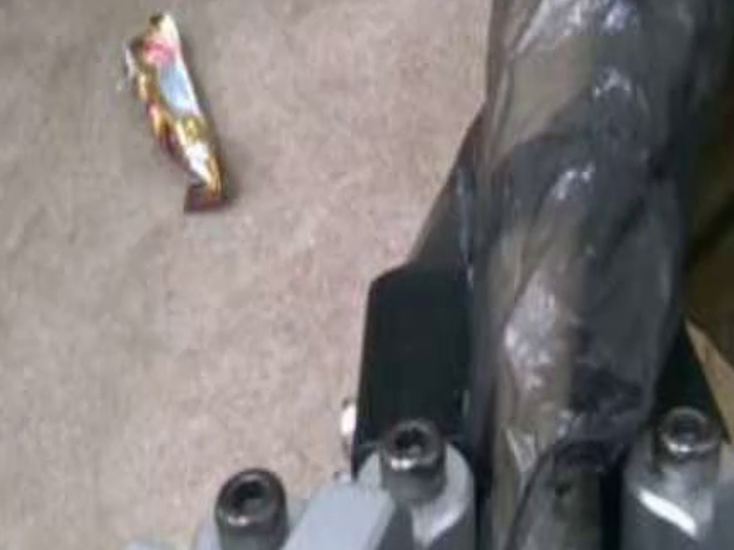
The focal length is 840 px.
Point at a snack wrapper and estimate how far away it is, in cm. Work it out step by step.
Position in the image: (177, 108)
Edge pixels: (145, 27), (208, 211)
Span in the image = √((208 − 145)² + (211 − 27)²) = 194 px
Physical span ≈ 18.0 cm
Depth = focal length × physical span ÷ span in the image = 840 × 18.0 ÷ 194 = 77.9 cm
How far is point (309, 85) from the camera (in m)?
0.803
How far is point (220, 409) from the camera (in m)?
0.624
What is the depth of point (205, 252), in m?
0.704
